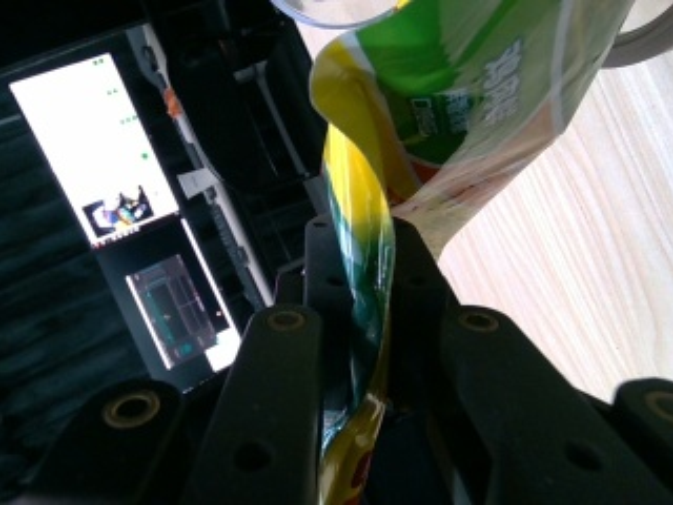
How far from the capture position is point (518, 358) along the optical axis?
2.58 inches

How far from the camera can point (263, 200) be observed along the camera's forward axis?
2089mm

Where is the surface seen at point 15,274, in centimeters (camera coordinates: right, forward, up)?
(-153.3, 213.6, -10.6)

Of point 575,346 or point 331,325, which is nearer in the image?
point 331,325

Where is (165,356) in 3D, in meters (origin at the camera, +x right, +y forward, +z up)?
(-0.699, 1.843, -0.425)

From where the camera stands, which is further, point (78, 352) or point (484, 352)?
point (78, 352)

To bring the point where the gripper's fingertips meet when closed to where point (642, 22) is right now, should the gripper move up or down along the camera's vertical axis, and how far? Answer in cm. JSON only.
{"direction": "up", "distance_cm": 11.4}

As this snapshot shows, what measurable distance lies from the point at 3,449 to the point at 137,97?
1.77m

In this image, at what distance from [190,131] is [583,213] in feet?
4.00

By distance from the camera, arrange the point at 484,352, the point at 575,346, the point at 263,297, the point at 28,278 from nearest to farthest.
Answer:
the point at 484,352 < the point at 575,346 < the point at 263,297 < the point at 28,278

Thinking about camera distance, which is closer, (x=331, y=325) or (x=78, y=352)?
(x=331, y=325)

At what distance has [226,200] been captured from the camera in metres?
1.49

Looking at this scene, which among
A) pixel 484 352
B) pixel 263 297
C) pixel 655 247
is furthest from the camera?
pixel 263 297

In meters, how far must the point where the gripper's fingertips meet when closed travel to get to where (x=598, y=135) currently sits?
0.23

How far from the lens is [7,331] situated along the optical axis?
212.6 cm

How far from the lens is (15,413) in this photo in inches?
83.55

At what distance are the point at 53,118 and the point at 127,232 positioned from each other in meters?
0.48

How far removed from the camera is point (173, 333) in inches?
72.53

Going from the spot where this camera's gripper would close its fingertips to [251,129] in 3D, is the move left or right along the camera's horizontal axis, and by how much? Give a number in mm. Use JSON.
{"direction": "left", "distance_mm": 257}

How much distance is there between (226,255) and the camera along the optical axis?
1961 millimetres

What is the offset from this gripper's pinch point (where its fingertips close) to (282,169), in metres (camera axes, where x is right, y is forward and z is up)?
(-0.172, 1.278, 0.255)

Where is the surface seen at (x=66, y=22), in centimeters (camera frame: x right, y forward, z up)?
(-70.2, 116.3, 59.8)

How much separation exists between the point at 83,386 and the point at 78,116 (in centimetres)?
129.3

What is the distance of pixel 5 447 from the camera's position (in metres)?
2.11

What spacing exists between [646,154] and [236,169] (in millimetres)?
1152

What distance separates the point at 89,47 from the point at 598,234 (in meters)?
1.87

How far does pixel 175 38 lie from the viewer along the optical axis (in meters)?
1.32
